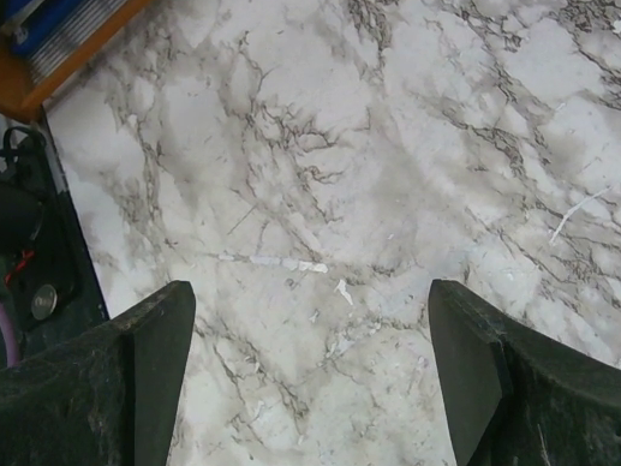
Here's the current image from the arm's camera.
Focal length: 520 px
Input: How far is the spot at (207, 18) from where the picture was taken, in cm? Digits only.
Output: 46.5
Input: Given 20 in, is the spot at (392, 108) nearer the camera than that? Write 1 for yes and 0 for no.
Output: 1
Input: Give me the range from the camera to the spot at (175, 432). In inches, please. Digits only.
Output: 14.1
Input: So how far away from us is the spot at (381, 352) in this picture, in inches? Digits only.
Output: 11.9
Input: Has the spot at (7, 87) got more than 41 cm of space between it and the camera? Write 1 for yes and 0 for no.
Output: 1
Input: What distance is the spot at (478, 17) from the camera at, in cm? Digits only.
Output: 33.3
